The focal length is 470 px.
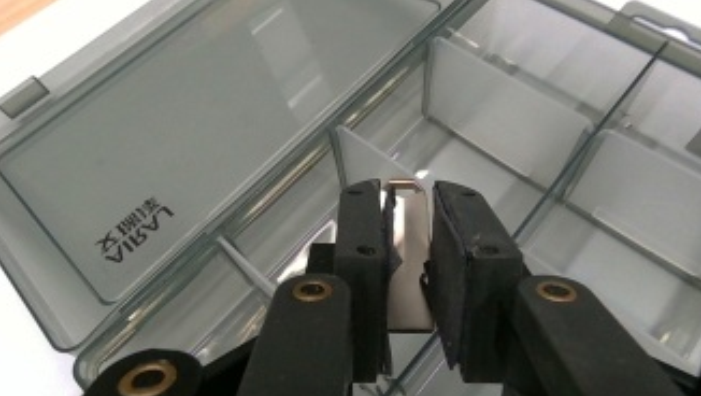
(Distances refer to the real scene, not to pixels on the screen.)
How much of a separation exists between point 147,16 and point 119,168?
85mm

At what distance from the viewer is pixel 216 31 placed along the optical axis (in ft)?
0.75

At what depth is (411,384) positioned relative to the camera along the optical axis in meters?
0.14

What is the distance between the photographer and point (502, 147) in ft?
0.57

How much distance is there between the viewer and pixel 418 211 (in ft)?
0.34

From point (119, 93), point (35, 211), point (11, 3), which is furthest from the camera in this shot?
point (11, 3)

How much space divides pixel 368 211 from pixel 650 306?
0.12 m

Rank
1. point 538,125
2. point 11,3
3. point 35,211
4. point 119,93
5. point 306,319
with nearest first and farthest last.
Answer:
point 306,319 < point 538,125 < point 35,211 < point 119,93 < point 11,3

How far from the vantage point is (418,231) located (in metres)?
0.10

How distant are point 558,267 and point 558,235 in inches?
0.50

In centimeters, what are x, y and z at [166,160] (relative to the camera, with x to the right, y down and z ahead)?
(-7.4, -1.5, 19.3)

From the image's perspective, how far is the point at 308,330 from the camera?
0.206 ft

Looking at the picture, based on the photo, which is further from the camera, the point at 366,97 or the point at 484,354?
the point at 366,97

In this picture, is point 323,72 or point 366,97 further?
point 323,72

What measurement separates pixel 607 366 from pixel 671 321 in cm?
11.8

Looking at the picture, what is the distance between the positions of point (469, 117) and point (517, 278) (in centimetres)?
10.8

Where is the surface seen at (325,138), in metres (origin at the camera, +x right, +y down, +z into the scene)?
(-0.007, -0.018, 0.148)

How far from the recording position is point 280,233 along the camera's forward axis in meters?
0.17

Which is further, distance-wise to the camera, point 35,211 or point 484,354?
point 35,211

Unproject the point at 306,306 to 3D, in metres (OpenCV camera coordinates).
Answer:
(-0.006, 0.016, 0.068)

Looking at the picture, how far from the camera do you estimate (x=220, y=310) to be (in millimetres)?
163

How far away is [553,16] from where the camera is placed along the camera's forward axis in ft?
0.55

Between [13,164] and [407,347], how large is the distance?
0.574 ft
